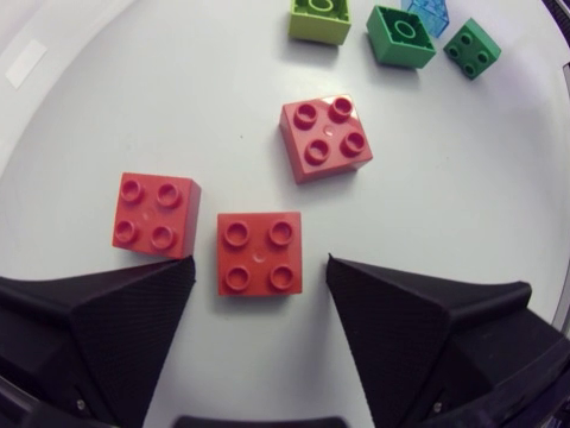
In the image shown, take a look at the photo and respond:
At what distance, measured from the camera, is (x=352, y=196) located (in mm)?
123

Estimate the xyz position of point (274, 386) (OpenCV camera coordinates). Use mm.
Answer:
(-3, 84, 112)

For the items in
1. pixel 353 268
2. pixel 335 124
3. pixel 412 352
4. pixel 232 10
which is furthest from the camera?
pixel 232 10

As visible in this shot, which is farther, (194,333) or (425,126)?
(425,126)

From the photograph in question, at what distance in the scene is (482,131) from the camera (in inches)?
5.43

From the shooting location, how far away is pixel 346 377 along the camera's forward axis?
0.115 m

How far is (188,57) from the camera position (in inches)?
4.79

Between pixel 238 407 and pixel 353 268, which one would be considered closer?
pixel 353 268

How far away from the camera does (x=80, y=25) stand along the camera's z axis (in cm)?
11.6

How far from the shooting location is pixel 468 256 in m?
0.128

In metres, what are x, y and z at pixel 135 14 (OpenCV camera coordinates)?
(-0.096, -0.131, 0.121)

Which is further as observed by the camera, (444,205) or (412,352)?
(444,205)

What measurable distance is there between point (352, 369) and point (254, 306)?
60mm

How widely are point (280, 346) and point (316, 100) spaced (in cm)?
11.0

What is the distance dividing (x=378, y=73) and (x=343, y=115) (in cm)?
5.8

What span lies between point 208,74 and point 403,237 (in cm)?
12.9

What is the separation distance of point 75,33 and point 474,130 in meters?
0.284

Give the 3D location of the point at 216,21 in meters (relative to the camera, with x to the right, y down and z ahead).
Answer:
(-0.038, -0.113, 0.126)

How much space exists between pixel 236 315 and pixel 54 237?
107 millimetres

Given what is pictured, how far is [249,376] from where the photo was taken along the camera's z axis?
0.111m

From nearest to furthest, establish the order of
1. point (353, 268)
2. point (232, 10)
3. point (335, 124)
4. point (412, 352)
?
1. point (412, 352)
2. point (353, 268)
3. point (335, 124)
4. point (232, 10)

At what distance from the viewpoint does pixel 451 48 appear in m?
0.132

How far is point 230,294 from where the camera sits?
97 mm
